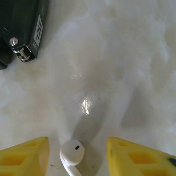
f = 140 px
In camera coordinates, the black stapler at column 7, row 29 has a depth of 9.4 centimeters.
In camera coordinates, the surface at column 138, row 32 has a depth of 11.8 centimeters.
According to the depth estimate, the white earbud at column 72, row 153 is 9.2 centimeters from the camera.
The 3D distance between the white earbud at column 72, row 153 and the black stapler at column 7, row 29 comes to 9.4 centimeters.
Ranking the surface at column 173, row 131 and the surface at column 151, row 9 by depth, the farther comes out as the surface at column 151, row 9.
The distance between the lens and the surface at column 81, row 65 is 11.5 centimeters.
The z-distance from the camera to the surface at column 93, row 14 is 12.4 centimeters.
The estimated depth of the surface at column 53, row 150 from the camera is 10.2 centimeters.
